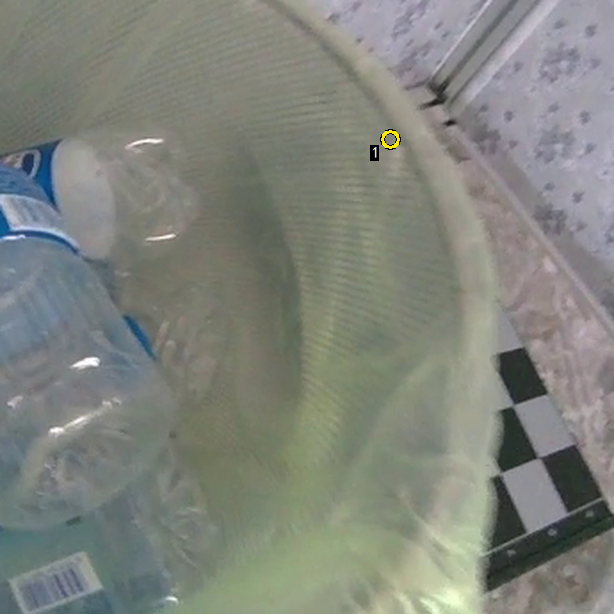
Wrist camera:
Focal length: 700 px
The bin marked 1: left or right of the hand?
Right
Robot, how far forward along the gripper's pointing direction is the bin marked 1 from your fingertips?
Approximately 174 mm
